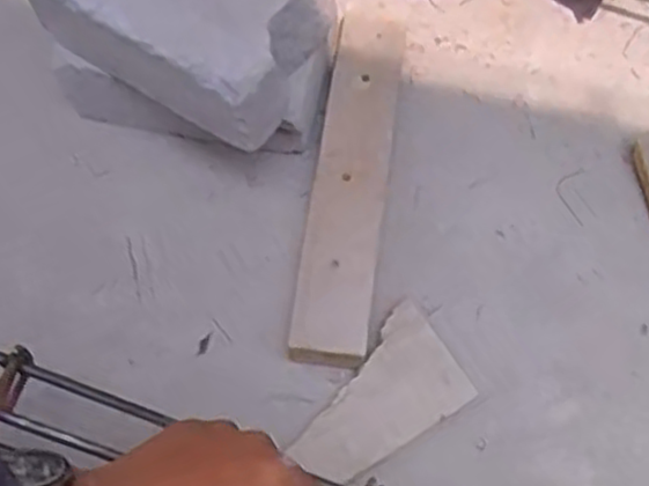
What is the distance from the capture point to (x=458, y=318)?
0.664 meters

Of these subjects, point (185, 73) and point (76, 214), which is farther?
point (76, 214)

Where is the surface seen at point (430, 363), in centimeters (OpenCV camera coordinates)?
(8.0, 9.1, 64.2)

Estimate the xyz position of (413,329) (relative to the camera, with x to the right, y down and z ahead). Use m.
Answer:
(0.068, 0.066, 0.653)

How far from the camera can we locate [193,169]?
74.5 cm

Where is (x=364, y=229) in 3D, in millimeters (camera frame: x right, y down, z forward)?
(32, -10, 672)

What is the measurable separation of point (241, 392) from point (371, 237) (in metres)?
0.154

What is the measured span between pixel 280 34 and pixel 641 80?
1.125 feet

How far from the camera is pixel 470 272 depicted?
68.1cm

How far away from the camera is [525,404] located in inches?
25.03

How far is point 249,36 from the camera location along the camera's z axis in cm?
60.6

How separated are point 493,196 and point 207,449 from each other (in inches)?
14.45

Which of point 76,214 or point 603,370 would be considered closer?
point 603,370

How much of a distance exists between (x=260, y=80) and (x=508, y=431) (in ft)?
1.007

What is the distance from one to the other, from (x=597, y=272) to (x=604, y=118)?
14.8cm

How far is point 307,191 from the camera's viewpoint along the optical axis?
705mm

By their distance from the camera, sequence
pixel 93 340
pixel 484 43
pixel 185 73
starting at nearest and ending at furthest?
pixel 185 73 → pixel 93 340 → pixel 484 43

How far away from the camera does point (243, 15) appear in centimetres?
61.4

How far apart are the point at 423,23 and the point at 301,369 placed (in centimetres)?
33.7

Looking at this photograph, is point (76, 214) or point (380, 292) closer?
point (380, 292)

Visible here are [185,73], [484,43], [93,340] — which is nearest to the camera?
[185,73]

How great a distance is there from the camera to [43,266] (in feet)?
2.303

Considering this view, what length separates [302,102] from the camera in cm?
70.1
